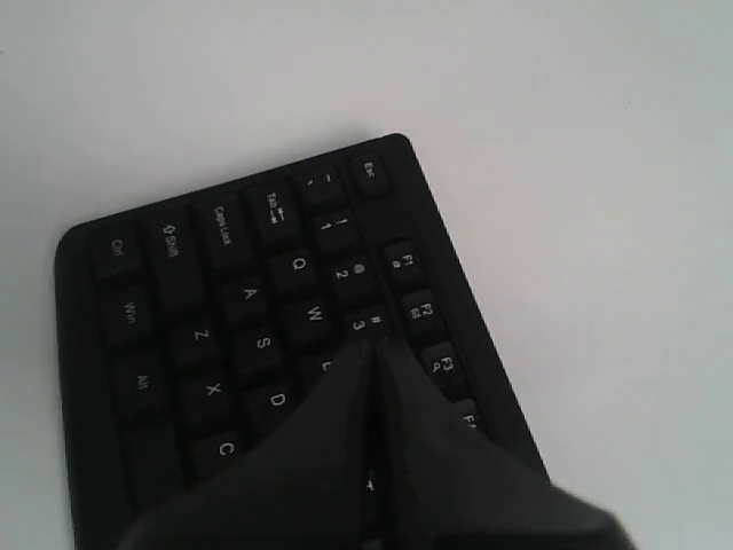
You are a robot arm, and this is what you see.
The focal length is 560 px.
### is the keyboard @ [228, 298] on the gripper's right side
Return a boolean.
False

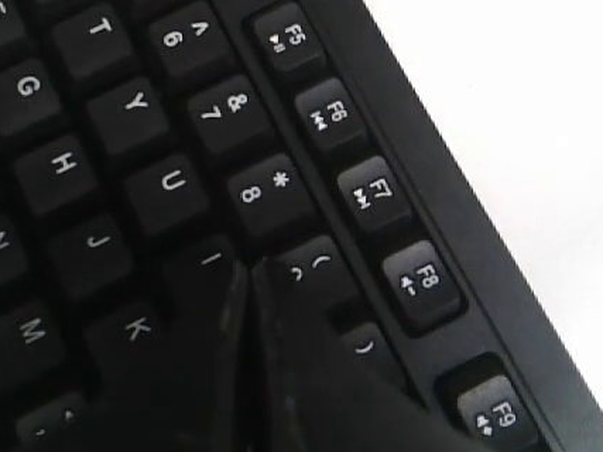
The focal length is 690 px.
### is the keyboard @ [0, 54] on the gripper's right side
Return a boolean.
False

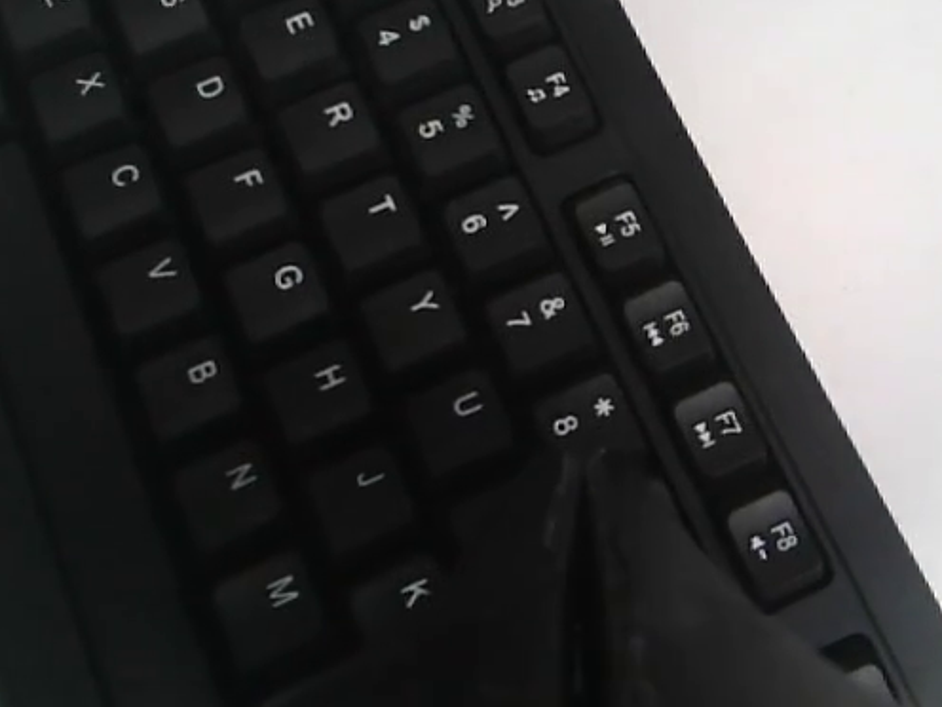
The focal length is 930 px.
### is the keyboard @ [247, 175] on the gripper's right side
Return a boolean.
False

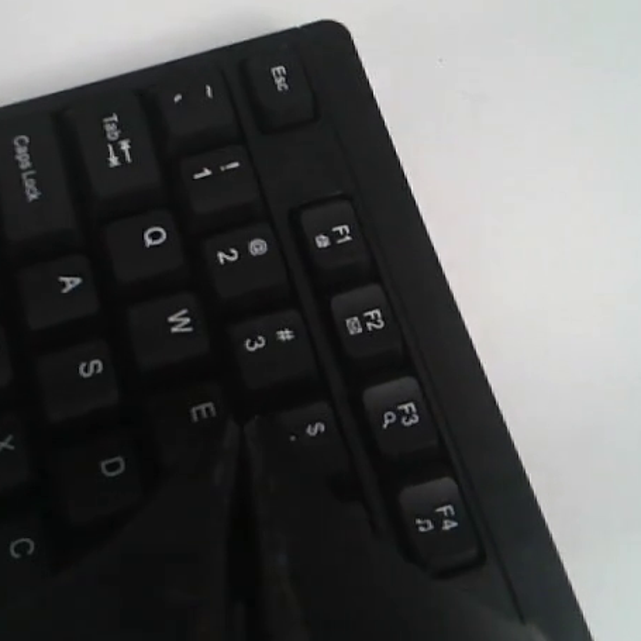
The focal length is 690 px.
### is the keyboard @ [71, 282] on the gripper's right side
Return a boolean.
False

